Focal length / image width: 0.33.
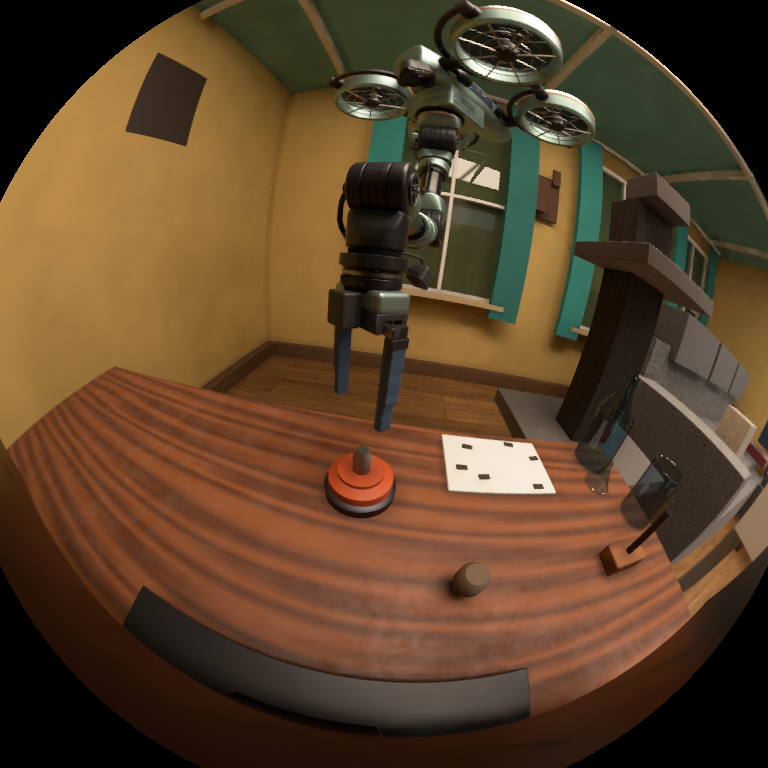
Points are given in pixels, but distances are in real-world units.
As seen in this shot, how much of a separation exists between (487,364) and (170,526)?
2637 millimetres

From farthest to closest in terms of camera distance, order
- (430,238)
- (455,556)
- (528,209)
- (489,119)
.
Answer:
1. (528,209)
2. (489,119)
3. (430,238)
4. (455,556)

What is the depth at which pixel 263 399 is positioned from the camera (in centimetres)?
181.0

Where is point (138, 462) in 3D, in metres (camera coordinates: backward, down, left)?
(-0.306, 0.147, 0.461)

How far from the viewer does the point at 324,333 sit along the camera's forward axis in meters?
2.488

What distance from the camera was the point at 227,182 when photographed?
1240 millimetres

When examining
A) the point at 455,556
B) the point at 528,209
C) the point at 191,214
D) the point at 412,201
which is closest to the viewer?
the point at 412,201

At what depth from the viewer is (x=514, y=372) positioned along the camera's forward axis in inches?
96.88

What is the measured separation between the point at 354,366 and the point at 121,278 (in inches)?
82.86

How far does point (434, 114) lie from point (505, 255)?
169.6cm

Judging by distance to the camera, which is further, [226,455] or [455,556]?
[226,455]

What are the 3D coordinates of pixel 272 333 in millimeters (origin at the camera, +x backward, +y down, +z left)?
(-2538, -543, 1198)

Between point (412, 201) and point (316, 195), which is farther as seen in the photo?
point (316, 195)

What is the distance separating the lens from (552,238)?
178.9 cm

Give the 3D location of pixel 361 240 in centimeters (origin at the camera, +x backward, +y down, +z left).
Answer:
(-20.3, -12.8, 2.0)

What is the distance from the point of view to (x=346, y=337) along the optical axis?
0.308 m

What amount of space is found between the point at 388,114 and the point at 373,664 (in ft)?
4.100

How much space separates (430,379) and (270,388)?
1.464 metres

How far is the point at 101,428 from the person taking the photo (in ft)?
1.093

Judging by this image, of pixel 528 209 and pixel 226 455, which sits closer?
pixel 226 455

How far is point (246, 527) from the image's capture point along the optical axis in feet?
0.909

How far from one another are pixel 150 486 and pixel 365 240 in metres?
0.485

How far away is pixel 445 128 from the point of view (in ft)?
1.284
